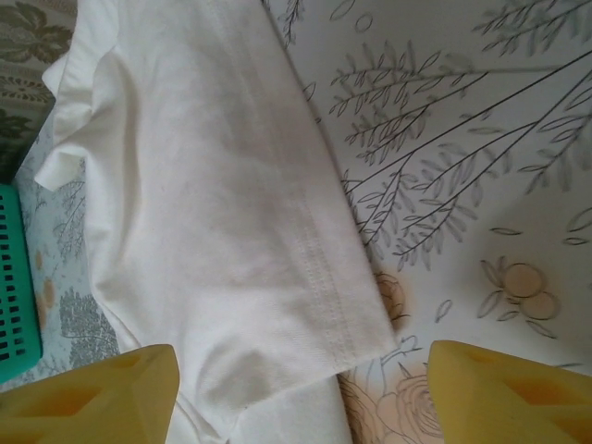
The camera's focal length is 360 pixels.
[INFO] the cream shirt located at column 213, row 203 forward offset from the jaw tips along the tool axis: 7 cm
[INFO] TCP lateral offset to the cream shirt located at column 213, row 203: 4 cm left
